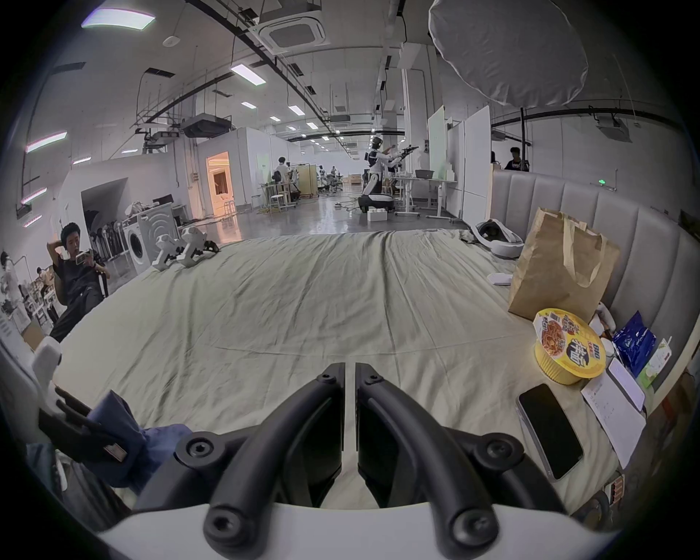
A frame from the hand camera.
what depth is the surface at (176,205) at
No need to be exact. I'd estimate 527 cm.
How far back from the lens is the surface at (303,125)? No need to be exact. Close to 582 cm.
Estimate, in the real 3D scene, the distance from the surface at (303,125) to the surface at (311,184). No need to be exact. Around 231 cm.
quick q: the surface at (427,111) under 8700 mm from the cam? Yes
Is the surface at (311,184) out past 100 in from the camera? Yes
